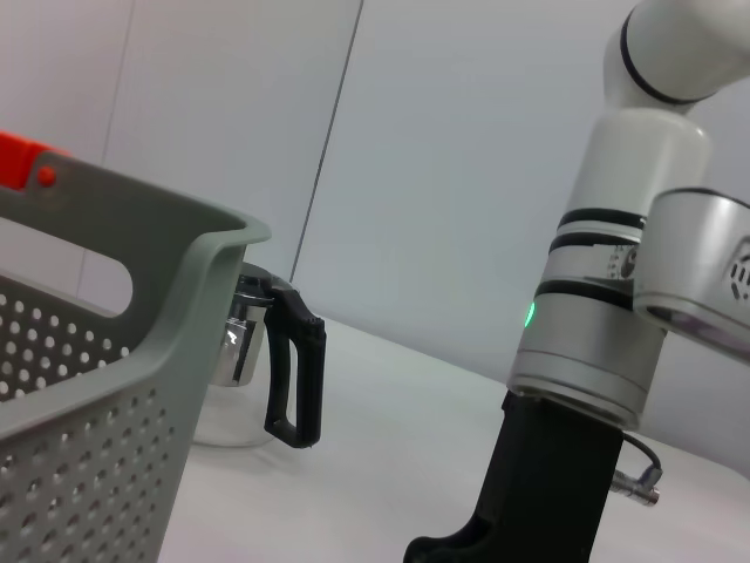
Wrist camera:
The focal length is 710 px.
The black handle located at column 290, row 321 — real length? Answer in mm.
108 mm end to end.

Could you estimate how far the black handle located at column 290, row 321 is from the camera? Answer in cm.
Estimated at 48.2 cm.

